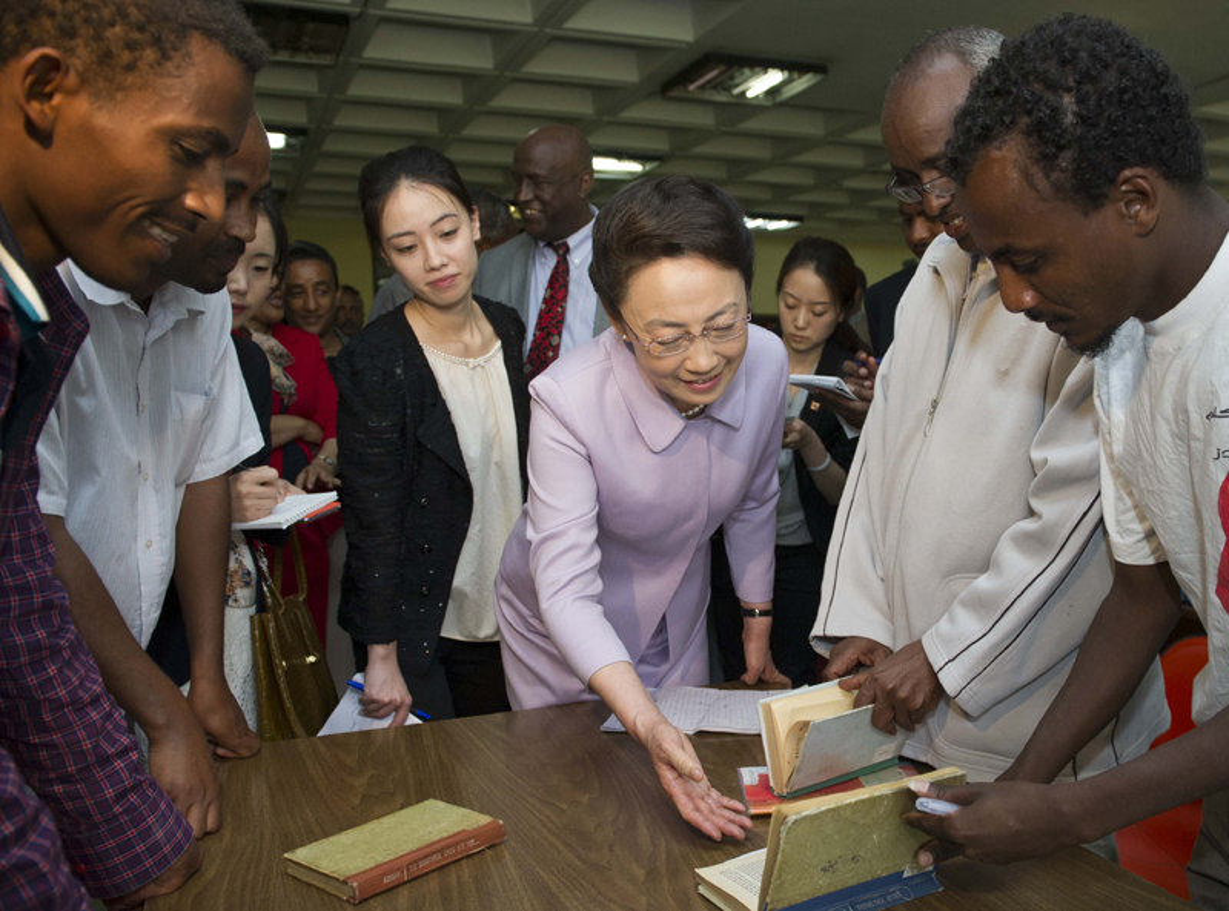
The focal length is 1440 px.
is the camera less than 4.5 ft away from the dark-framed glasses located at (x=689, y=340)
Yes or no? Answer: No.
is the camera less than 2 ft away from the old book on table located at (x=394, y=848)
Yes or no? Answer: No.
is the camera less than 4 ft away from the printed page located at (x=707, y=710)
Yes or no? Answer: No.
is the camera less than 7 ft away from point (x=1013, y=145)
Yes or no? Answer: Yes.
